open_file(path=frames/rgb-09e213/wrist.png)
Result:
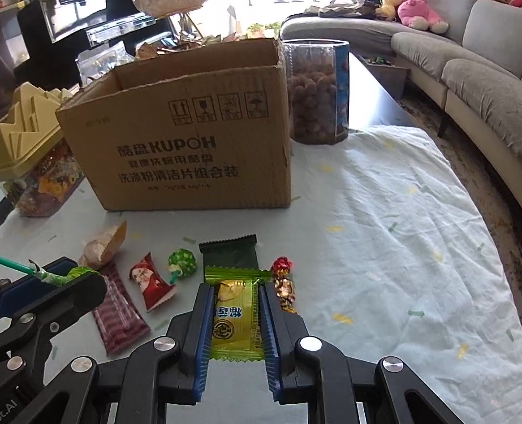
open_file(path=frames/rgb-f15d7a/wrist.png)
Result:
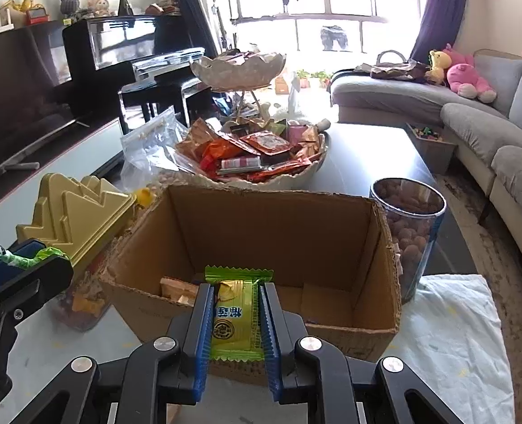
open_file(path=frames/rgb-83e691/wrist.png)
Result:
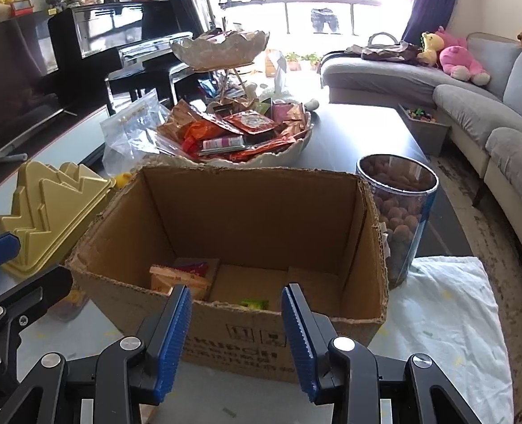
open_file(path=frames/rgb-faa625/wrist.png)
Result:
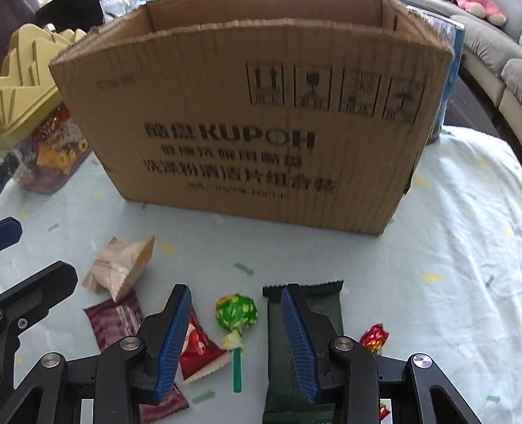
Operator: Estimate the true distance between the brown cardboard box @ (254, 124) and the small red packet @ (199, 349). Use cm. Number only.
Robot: 12.9
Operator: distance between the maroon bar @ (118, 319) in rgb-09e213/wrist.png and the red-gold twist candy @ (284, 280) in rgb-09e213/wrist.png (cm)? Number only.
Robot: 14.4
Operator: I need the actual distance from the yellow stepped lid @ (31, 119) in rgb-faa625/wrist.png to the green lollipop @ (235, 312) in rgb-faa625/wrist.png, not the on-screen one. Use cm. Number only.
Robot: 26.7
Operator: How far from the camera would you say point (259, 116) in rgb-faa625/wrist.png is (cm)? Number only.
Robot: 13.3
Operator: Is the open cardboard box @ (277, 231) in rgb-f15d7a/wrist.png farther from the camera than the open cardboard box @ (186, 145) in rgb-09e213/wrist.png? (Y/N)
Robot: Y
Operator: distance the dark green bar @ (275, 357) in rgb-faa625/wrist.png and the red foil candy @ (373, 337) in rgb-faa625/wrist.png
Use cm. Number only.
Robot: 6.0
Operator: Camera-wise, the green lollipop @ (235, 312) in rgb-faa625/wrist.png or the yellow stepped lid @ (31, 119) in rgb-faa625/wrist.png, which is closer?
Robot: green lollipop
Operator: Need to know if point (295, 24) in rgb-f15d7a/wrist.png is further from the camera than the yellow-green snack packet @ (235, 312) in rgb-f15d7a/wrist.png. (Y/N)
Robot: Y
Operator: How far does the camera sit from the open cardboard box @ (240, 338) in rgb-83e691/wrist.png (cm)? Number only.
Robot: 17.0
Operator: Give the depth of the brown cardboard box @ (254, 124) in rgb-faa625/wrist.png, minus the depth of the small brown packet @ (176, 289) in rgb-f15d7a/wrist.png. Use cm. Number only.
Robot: -14.3
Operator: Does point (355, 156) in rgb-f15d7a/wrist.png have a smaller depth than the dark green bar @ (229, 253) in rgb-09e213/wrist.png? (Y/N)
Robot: N
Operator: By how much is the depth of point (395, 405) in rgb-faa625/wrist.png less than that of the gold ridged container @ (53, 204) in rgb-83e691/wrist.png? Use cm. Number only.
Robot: 20.9
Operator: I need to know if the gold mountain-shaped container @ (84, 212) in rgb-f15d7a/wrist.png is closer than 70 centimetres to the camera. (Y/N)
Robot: Y
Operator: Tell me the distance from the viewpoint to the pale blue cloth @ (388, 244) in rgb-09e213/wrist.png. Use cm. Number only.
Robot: 23.9
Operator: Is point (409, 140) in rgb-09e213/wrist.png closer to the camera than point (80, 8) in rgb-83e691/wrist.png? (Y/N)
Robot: Y
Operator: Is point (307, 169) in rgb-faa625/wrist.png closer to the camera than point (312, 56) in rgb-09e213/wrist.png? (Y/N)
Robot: Y
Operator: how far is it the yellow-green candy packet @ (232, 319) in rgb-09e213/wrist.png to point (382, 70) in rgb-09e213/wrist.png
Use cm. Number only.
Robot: 165.3
